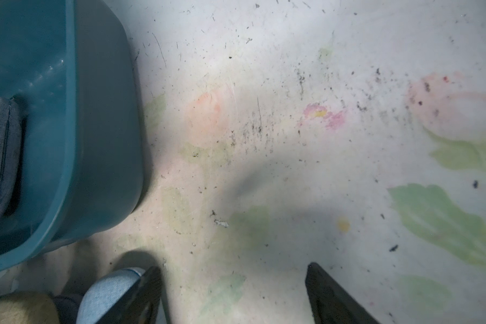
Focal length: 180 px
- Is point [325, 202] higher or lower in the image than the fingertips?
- Point [325, 202] is higher in the image.
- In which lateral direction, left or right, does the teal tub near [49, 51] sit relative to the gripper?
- The answer is left.
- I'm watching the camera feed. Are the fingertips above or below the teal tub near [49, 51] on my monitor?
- The fingertips appear below the teal tub near [49, 51] in the image.
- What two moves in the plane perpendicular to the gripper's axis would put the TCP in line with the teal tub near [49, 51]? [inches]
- Shift 9.0 in left and 4.2 in up.
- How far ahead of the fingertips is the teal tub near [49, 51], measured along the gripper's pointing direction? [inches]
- Roughly 8.0 in.
